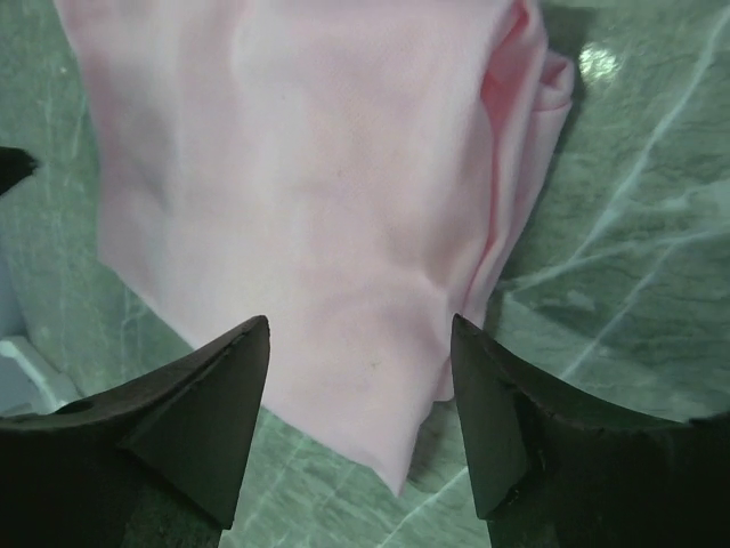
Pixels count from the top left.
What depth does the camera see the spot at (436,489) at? ~21.8 centimeters
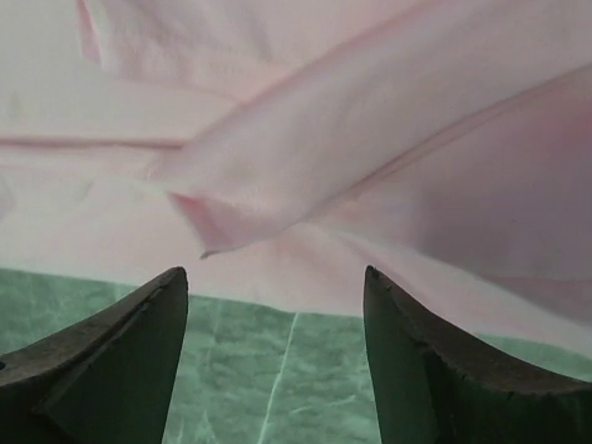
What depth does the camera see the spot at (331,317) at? ~22.1 centimeters
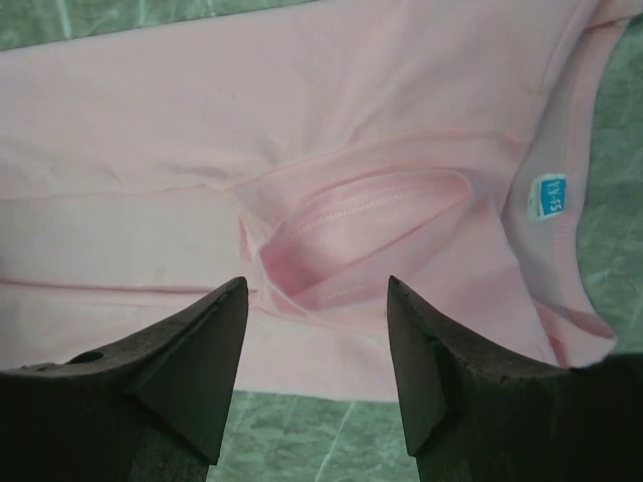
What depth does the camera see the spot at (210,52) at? ~24.6 centimeters
